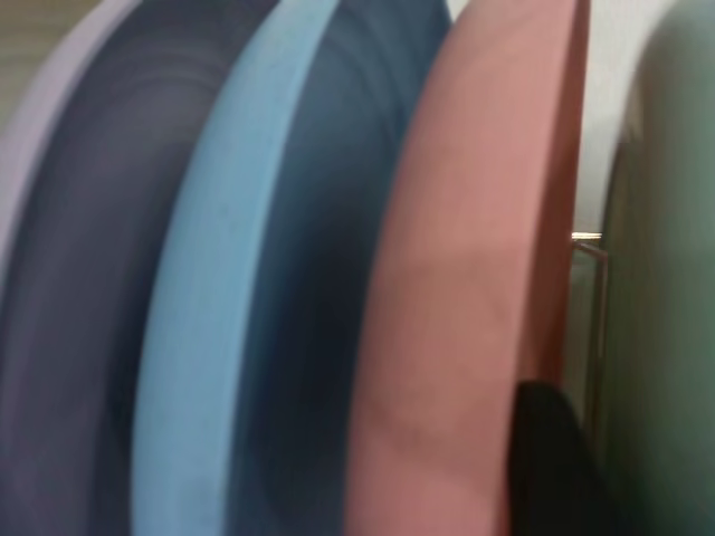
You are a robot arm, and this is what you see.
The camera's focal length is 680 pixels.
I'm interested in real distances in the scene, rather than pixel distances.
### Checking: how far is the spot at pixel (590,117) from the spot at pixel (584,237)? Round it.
5 centimeters

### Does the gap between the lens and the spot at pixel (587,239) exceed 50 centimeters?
no

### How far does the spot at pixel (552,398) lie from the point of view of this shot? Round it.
11 centimeters

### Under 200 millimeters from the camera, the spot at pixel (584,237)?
no

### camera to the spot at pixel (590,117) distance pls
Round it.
28 centimeters

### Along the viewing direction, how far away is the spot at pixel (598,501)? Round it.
9 centimeters

